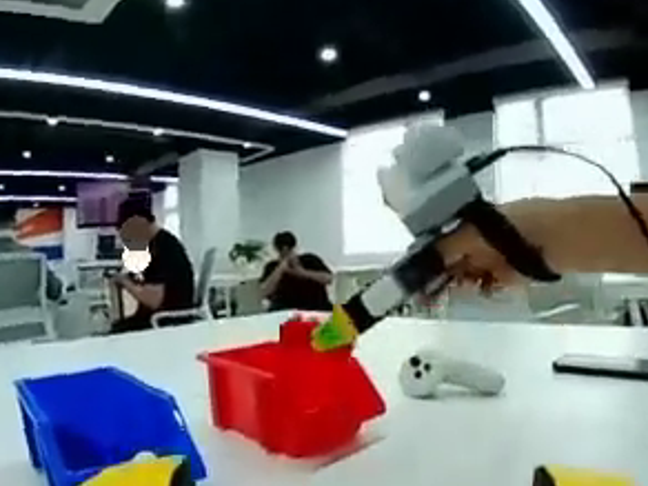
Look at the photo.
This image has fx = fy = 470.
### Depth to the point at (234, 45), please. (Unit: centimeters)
372.7 centimeters or so.

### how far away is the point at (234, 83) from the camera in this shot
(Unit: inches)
Its depth is about 177.8 inches.

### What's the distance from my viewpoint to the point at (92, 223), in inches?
Around 124.7 inches.

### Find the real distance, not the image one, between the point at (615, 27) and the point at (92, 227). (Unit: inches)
Just about 178.7 inches.

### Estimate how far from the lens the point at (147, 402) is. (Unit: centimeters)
Maybe 35.7 centimeters.

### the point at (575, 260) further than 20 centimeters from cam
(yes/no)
yes

